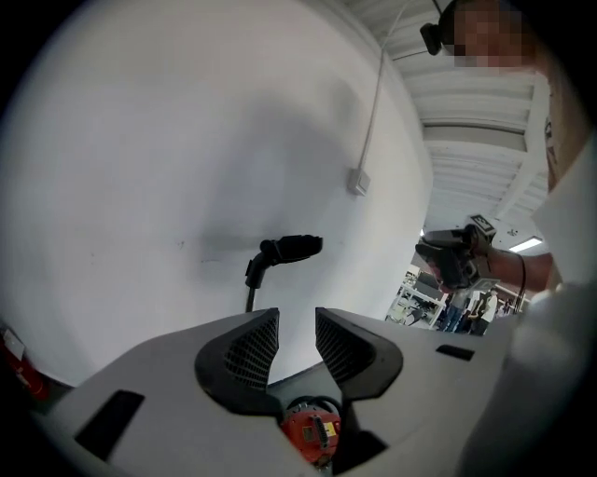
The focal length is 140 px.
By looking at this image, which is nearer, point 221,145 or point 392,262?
point 221,145

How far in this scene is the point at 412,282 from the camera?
2.901 m

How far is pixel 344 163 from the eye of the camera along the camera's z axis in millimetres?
486

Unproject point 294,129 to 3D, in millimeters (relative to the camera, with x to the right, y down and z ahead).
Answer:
(-9, -312, 347)

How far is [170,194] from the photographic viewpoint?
23.5 centimetres

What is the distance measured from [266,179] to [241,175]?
0.066 metres

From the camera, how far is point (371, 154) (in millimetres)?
567

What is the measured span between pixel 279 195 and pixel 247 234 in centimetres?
13.8

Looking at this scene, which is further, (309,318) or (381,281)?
(381,281)

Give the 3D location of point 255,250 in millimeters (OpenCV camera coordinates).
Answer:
(-118, 33, 381)

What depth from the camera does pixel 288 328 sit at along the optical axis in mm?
552

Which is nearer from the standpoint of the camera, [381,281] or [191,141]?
[191,141]

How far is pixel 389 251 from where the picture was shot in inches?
38.99

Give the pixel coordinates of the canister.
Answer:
[311,436]

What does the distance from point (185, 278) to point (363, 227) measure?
28.71 inches

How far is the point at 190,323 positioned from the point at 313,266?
455 mm

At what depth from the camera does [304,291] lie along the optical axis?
1.771 ft

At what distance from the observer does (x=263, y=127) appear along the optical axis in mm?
303
